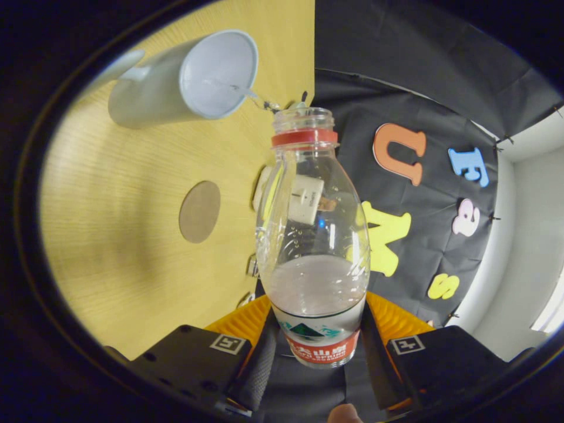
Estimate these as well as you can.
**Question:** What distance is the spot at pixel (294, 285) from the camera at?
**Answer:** 8.8 cm

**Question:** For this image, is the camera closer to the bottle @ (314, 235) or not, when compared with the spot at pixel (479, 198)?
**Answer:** Yes

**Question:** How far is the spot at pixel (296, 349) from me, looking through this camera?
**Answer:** 10.4 cm

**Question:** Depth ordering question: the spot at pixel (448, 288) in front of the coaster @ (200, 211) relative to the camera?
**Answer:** No

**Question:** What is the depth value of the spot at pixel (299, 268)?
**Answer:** 8.5 cm

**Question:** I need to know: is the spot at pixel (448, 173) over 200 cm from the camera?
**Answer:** No

